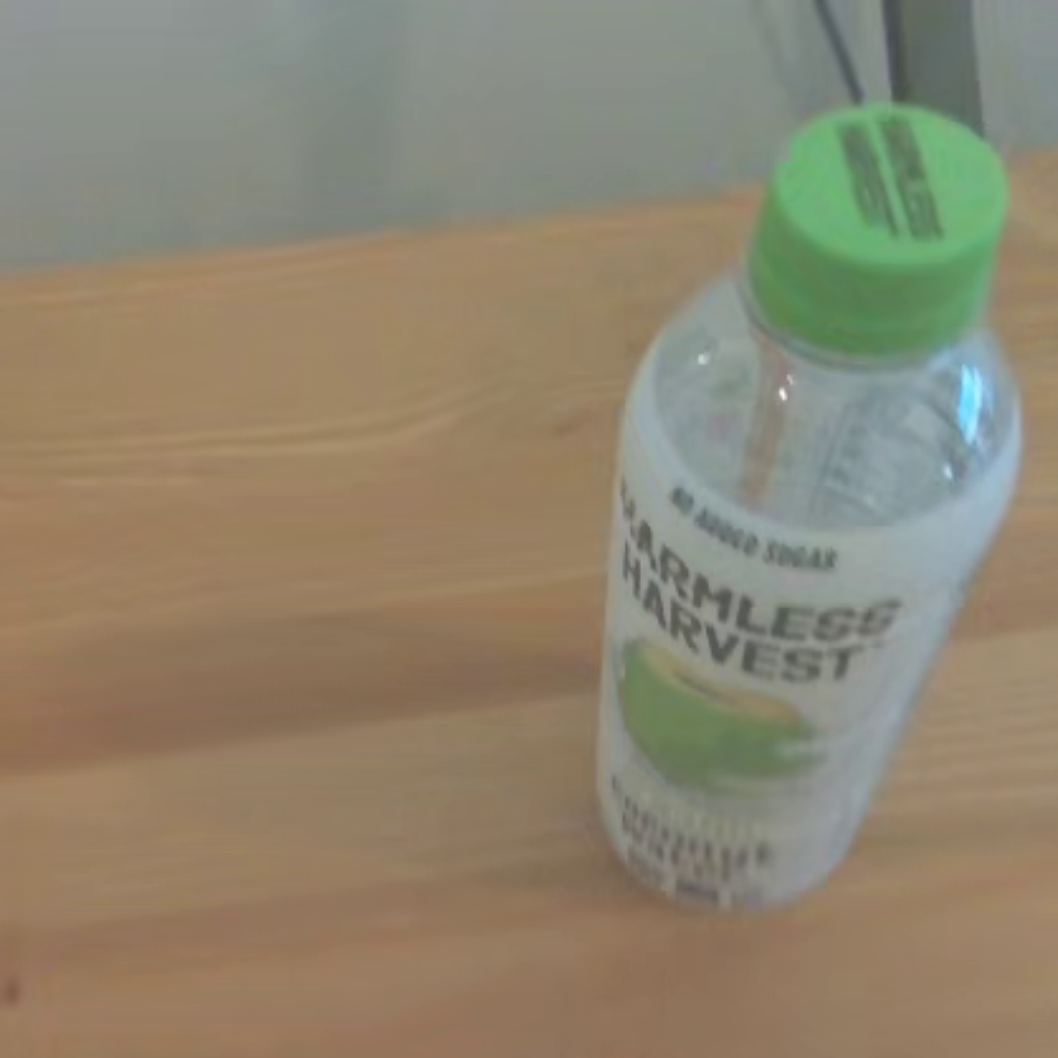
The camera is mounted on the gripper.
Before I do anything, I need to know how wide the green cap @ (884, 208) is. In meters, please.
around 0.027 meters
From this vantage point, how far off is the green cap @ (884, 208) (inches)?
around 7.1 inches
